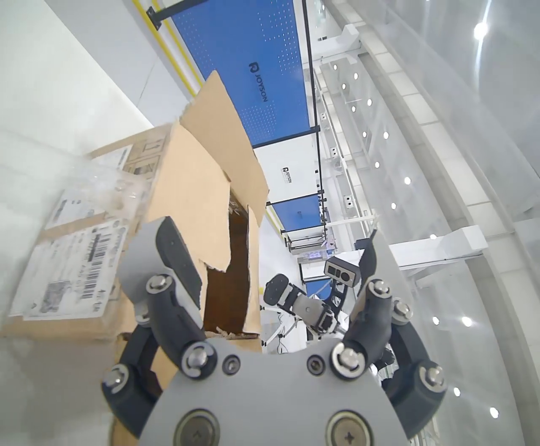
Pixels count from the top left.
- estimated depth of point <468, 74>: 3.90 m
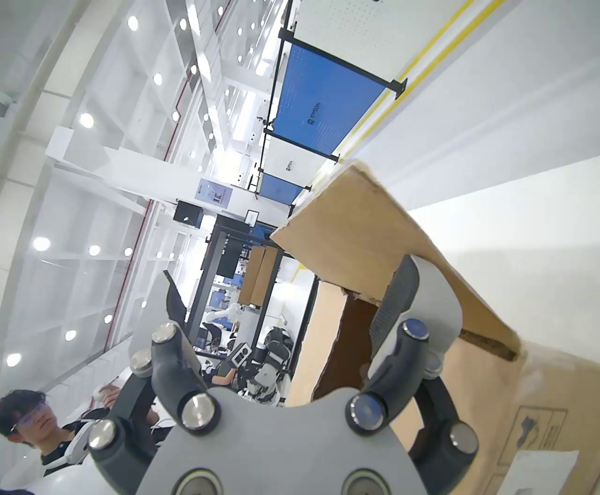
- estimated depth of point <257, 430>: 0.06 m
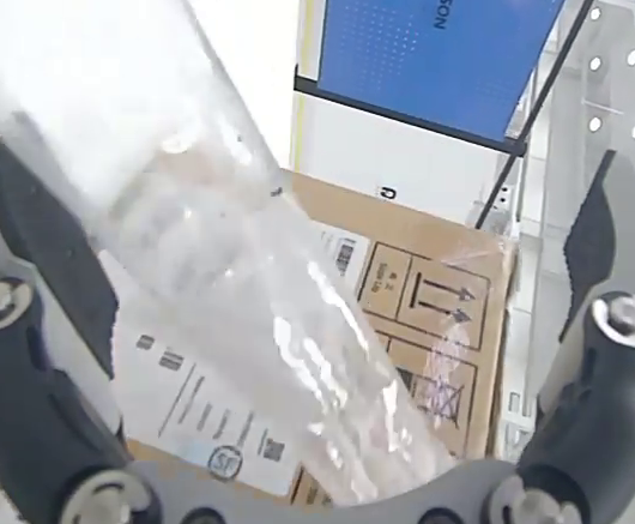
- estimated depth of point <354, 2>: 2.24 m
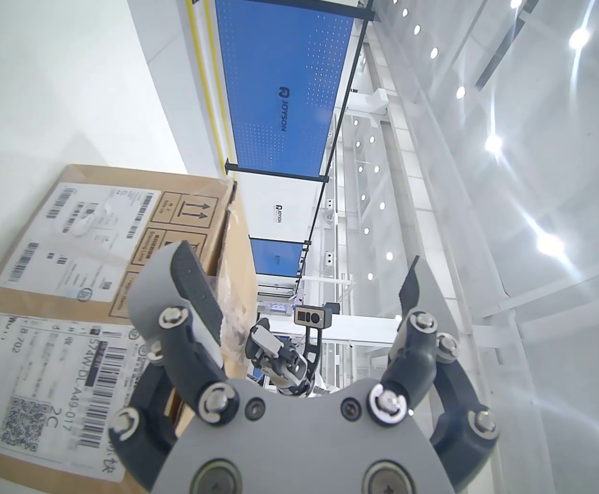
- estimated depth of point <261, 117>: 2.09 m
